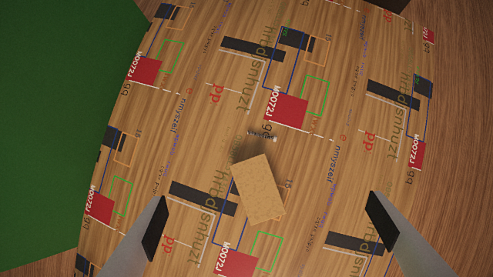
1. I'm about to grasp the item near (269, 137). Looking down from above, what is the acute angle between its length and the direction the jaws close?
Roughly 14°
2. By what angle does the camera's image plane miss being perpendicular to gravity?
Roughly 8°
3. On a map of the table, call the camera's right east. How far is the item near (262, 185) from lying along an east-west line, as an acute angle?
Roughly 70°
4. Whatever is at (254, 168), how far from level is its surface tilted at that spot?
Roughly 0°
